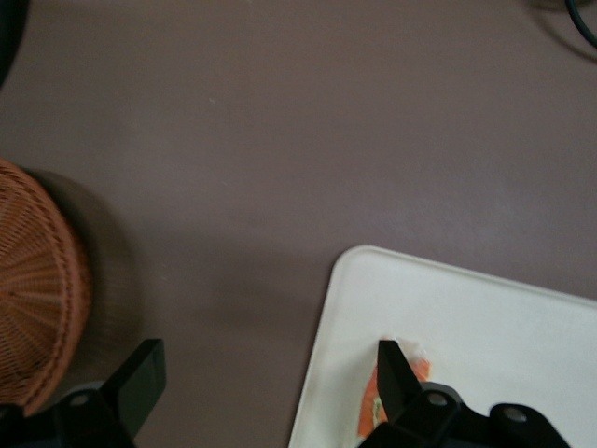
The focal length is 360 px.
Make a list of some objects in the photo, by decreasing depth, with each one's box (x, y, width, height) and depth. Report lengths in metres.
brown wicker basket: [0, 159, 91, 256], 0.384 m
white plastic tray: [289, 246, 308, 202], 0.348 m

